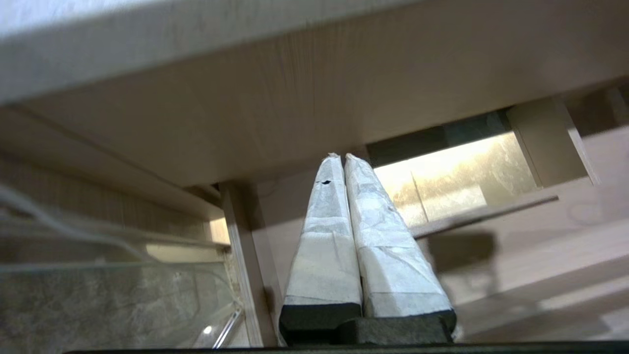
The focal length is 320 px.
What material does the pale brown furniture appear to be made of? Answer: The furniture appears to be made of wood or a wood-like laminate.
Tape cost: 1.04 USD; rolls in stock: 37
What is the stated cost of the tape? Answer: The stated cost of the tape is 1.04 USD.
Guess how far the surface at (552,137) is from the lens. [millimeters] Roughly is fine. Answer: roughly 674 millimeters
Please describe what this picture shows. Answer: The picture shows a gripper with two fingers wrapped in whitish tape, positioned before pale wood-toned furniture with an opening that reveals a brightly lit surface.
What distance separates the spot at (457,182) from the camera? [millimeters] Roughly is fine. Answer: roughly 709 millimeters
What is the distance between the camera and the surface at (101,336)? [millimeters] Roughly is fine. Answer: roughly 800 millimeters
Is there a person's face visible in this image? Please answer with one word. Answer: No
